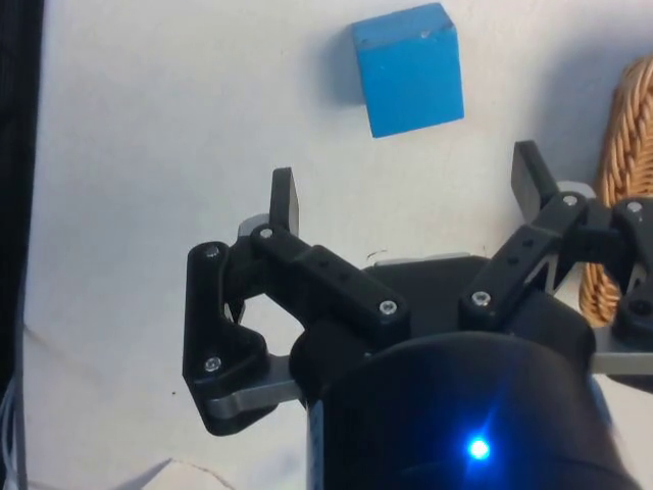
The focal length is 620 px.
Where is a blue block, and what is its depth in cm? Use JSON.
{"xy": [406, 48], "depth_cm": 30.9}
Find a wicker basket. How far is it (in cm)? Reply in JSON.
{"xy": [626, 160], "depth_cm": 33.3}
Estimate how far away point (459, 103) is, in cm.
32.6
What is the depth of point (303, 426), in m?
0.551
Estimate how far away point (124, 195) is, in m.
0.410
